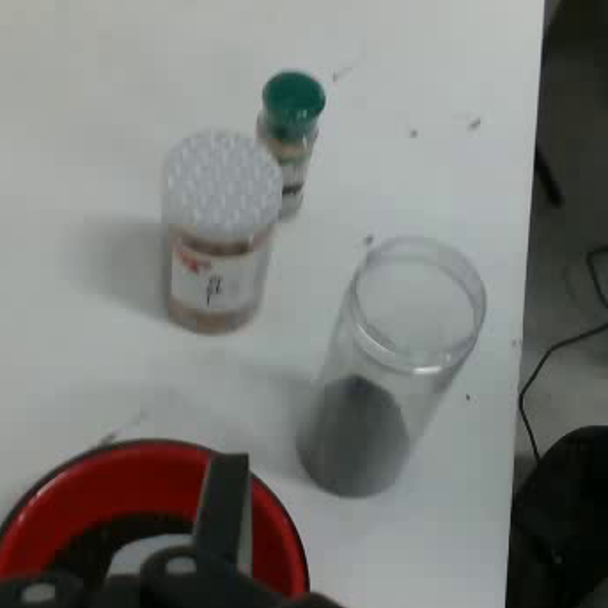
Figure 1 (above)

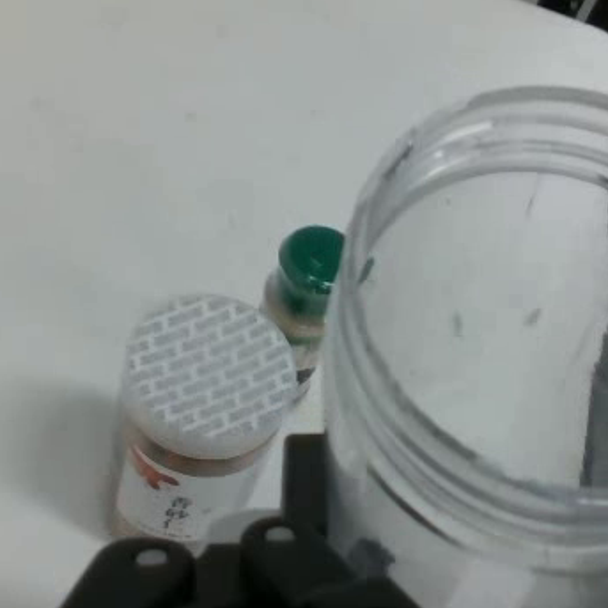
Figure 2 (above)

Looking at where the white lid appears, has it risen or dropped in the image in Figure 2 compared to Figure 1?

Dropped.

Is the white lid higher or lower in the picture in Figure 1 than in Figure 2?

Higher.

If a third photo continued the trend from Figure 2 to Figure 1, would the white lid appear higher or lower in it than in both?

Higher.

